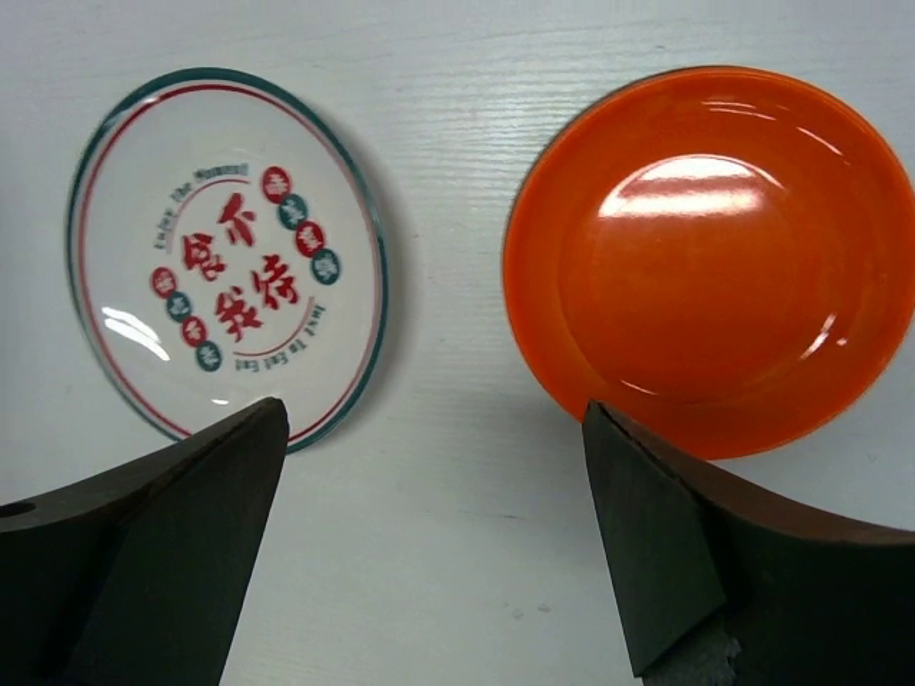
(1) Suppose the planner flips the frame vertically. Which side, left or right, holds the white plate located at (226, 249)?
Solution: left
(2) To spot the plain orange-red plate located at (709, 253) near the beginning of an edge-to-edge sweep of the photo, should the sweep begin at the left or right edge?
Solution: right
